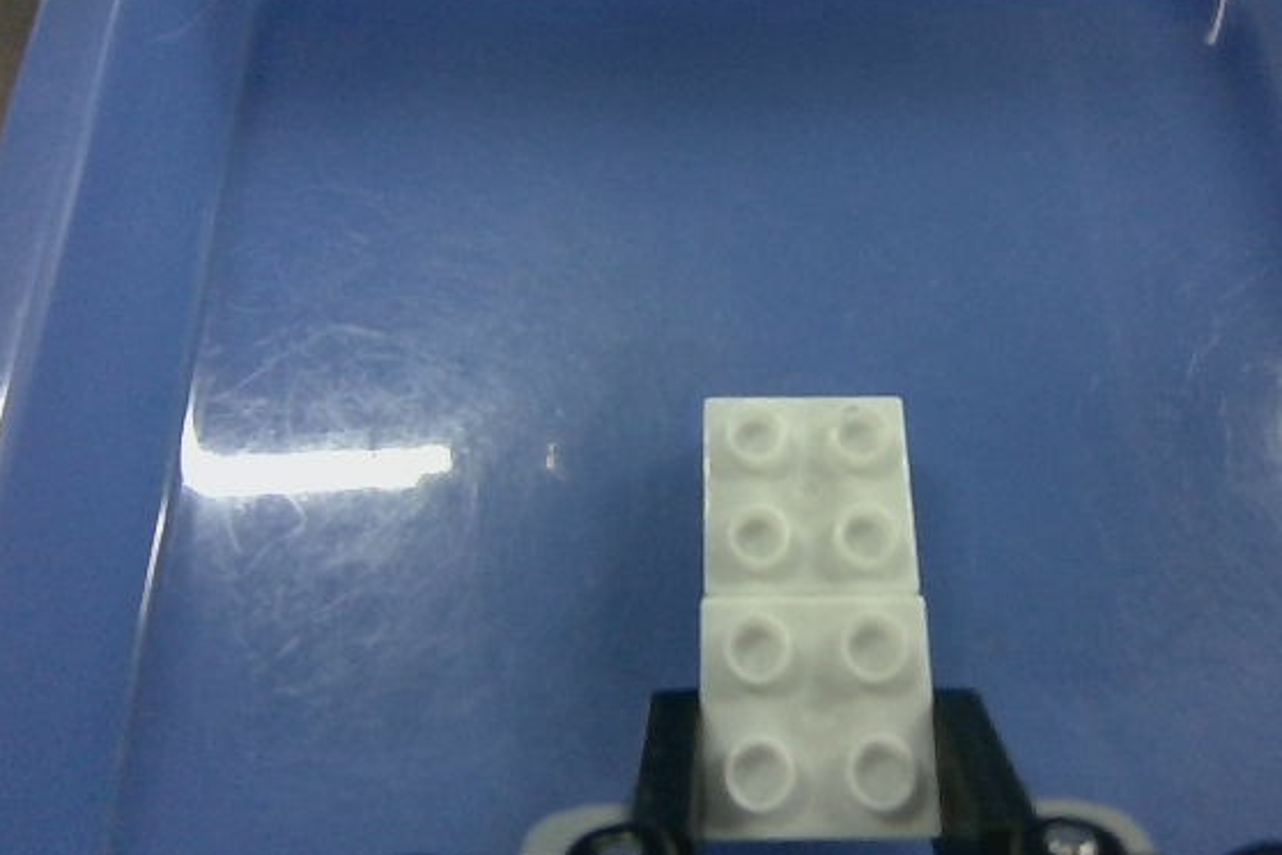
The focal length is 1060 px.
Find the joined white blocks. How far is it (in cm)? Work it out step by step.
Pixel: (812, 511)
Opposite edges: (813, 399), (820, 840)
Size in the image = sqrt((820 - 813)^2 + (840 - 399)^2) = 441 px
Actual size: about 6.2 cm
Depth = focal length * actual size / size in the image = 1060 * 6.2 / 441 = 14.9 cm
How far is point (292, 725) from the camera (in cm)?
16.5
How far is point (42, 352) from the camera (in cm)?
16.3
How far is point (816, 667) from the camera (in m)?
0.144
